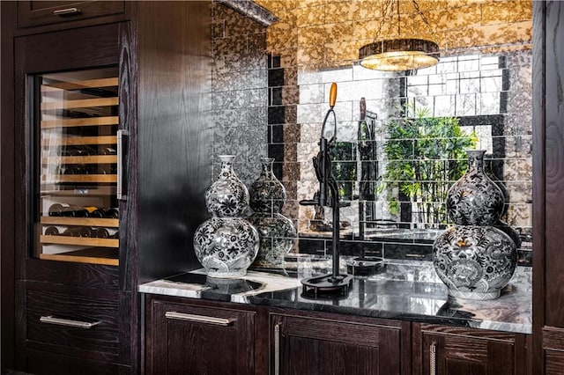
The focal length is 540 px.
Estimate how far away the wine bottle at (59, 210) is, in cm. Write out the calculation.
Edges: (49, 207), (68, 207)
Physical size ~ 8.4 cm
Size in the image = 68 - 49 = 19 px
Distance = focal length * physical size / size in the image = 540 * 8.4 / 19 = 238.7 cm
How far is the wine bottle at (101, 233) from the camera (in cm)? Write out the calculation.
Edges: (91, 232), (109, 233)
Physical size ~ 7.6 cm
Size in the image = sqrt((109 - 91)**2 + (233 - 232)**2) = 18 px
Distance = focal length * physical size / size in the image = 540 * 7.6 / 18 = 228.0 cm
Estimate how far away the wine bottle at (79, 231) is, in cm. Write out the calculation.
Edges: (62, 233), (91, 234)
Physical size ~ 12.7 cm
Size in the image = sqrt((91 - 62)**2 + (234 - 233)**2) = 29 px
Distance = focal length * physical size / size in the image = 540 * 12.7 / 29 = 236.5 cm
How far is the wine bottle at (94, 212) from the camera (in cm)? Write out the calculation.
Edges: (85, 210), (104, 211)
Physical size ~ 8.1 cm
Size in the image = sqrt((104 - 85)**2 + (211 - 210)**2) = 19 px
Distance = focal length * physical size / size in the image = 540 * 8.1 / 19 = 230.2 cm
